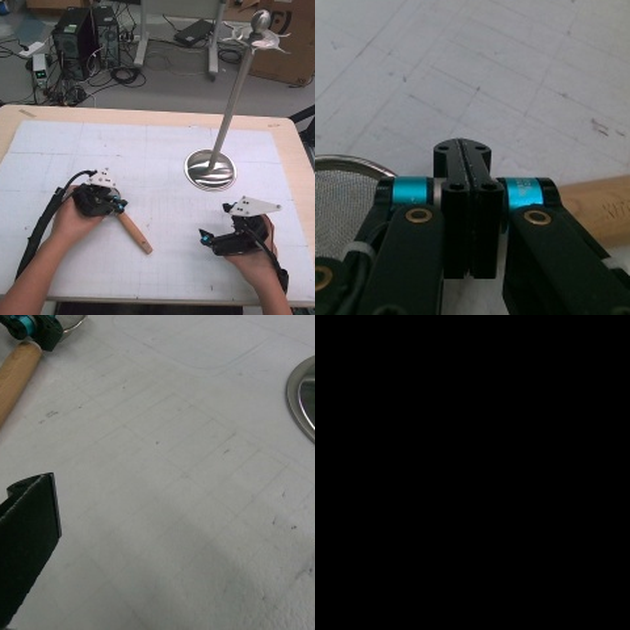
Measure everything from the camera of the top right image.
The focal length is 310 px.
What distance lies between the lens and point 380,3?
0.510ft

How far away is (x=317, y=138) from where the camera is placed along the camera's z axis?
0.114 meters

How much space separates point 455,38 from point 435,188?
99mm

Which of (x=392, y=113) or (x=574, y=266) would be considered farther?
(x=392, y=113)

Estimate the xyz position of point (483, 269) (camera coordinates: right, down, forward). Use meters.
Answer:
(0.002, 0.028, 0.079)

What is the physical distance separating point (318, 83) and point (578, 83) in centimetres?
11.9

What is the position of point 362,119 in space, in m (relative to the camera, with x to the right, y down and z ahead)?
(-0.045, -0.016, 0.122)

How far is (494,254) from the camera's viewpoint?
0.078 m

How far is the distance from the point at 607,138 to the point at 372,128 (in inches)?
3.93

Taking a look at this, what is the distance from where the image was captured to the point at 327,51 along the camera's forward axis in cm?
13.4

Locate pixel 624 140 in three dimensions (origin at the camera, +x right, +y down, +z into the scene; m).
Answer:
(0.065, -0.007, 0.144)

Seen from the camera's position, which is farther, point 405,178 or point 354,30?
point 354,30

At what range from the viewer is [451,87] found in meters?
0.139

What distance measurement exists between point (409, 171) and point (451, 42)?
7.3cm

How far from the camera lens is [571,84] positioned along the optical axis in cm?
15.4

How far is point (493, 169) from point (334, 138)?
63 mm

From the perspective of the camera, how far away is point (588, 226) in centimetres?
9.2

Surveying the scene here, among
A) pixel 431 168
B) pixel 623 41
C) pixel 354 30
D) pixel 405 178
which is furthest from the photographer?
pixel 623 41

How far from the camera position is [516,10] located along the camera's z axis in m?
0.172

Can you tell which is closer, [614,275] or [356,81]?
[614,275]

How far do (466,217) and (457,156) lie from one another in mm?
21

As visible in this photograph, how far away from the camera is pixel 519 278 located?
68mm

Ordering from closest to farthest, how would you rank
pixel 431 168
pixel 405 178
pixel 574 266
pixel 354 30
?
pixel 574 266 < pixel 405 178 < pixel 431 168 < pixel 354 30
